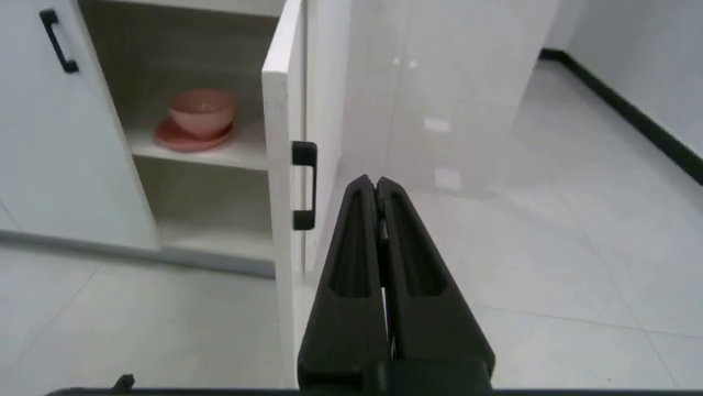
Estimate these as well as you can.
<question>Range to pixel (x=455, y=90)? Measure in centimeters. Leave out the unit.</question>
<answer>119.2</answer>
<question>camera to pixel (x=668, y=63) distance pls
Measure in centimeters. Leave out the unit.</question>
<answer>167.0</answer>
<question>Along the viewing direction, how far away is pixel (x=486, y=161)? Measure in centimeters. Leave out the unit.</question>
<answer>135.1</answer>
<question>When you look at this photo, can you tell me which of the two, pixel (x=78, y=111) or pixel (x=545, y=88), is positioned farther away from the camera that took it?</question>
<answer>pixel (x=545, y=88)</answer>
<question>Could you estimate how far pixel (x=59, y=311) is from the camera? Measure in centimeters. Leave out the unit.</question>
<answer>91.3</answer>
